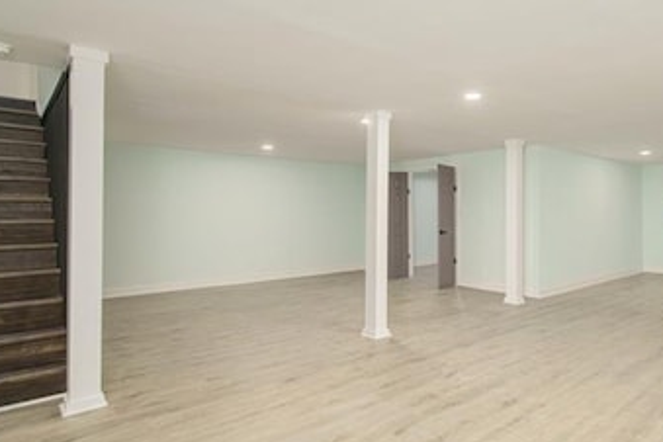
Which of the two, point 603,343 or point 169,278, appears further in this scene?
point 169,278

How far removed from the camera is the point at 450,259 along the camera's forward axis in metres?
7.86

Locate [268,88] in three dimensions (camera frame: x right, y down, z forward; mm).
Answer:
(-482, -1138, 4145)

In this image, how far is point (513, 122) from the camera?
16.8 feet

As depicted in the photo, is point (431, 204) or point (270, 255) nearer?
point (270, 255)

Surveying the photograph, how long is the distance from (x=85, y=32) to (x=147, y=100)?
1.77 meters

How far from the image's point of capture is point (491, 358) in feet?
13.1

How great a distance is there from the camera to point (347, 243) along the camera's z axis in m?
9.95

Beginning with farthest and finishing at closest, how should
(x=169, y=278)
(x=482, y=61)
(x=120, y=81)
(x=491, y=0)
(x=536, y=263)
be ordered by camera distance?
(x=169, y=278)
(x=536, y=263)
(x=120, y=81)
(x=482, y=61)
(x=491, y=0)

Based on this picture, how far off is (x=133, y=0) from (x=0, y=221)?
8.37 feet

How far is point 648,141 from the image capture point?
6062 mm

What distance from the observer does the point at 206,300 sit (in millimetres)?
7248

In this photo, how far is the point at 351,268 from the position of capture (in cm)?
1000

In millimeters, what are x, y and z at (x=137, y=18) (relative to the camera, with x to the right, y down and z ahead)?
(-1025, -1125, 2797)

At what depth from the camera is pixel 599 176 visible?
7837 mm

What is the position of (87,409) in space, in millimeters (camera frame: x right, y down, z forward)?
(-1514, 1212, 3364)

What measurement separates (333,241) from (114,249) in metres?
3.88

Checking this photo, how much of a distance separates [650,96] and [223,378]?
4345mm

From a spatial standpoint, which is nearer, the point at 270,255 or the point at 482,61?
the point at 482,61

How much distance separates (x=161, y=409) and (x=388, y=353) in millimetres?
1917

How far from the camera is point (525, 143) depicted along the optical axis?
6.51 m

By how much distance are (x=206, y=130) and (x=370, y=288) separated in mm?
3099

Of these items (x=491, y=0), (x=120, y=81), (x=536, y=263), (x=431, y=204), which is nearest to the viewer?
(x=491, y=0)
